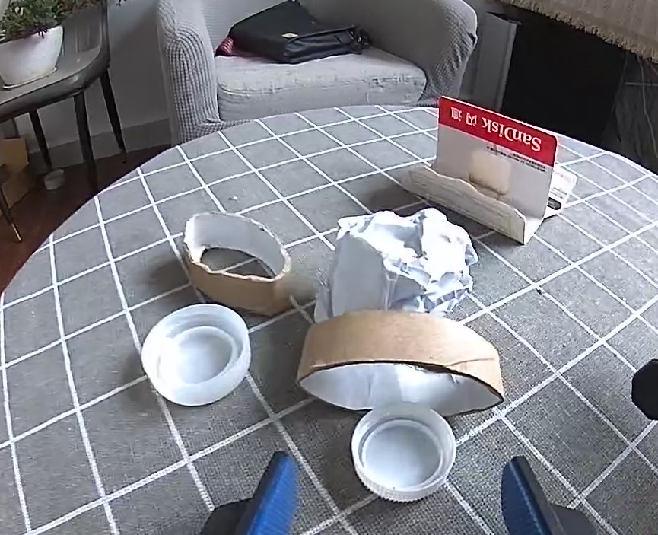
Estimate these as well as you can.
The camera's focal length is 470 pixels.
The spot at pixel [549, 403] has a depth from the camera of 148 mm.
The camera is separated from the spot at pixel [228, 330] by 172 mm.
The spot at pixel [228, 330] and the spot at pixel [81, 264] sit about 106 mm from each other.
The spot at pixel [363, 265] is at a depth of 156 mm.
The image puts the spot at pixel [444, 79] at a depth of 1038 mm.
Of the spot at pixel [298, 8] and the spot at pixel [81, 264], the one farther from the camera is the spot at pixel [298, 8].
